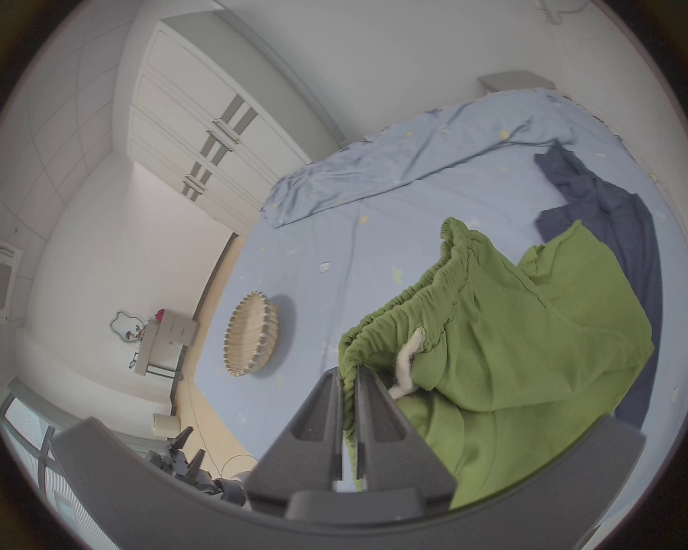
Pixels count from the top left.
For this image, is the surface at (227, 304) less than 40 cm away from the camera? No
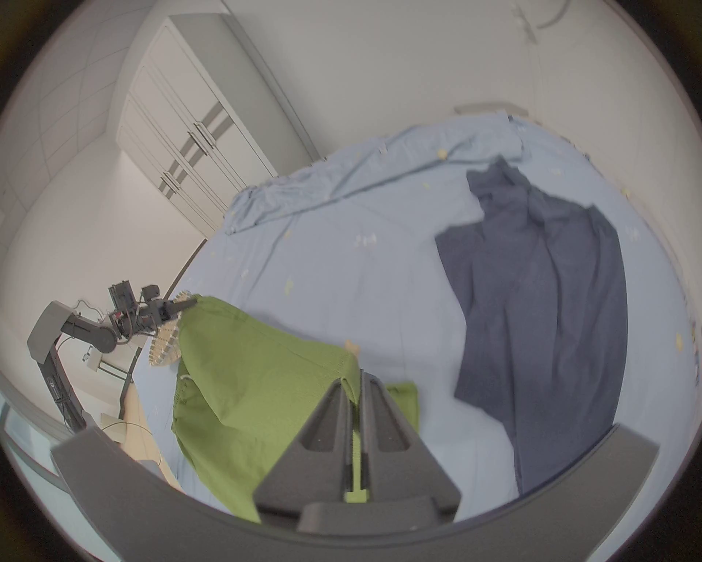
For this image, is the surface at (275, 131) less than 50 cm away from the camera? No
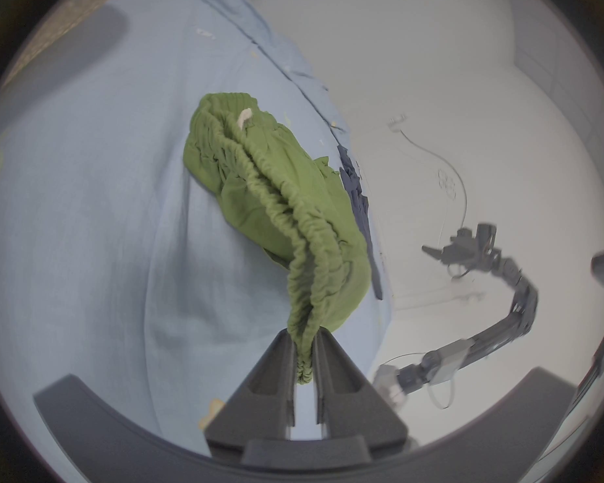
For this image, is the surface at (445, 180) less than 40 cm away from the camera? No
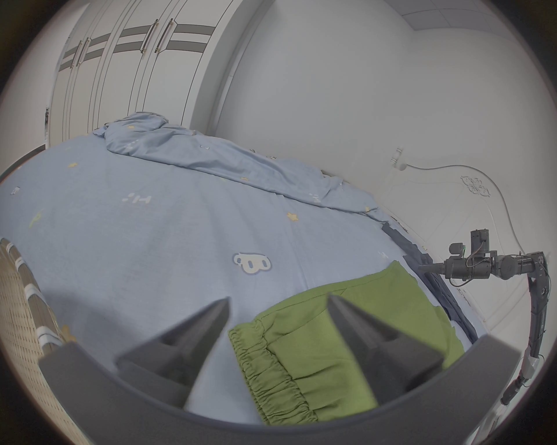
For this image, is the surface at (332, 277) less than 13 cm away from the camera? No
